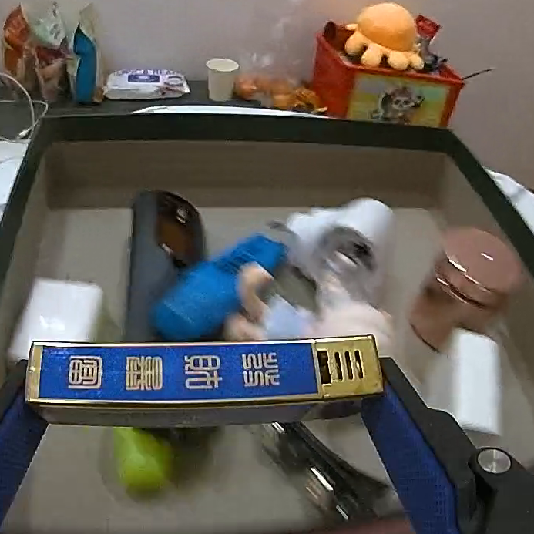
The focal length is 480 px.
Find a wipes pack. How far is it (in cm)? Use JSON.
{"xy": [146, 84], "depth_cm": 108.1}
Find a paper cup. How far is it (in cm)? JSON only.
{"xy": [221, 78], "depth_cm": 106.4}
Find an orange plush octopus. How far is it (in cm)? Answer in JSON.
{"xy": [384, 34], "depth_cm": 94.0}
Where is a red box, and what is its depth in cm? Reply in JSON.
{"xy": [387, 90], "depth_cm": 98.2}
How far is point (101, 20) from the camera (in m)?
1.05
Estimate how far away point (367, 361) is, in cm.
10.3
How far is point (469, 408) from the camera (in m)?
0.16
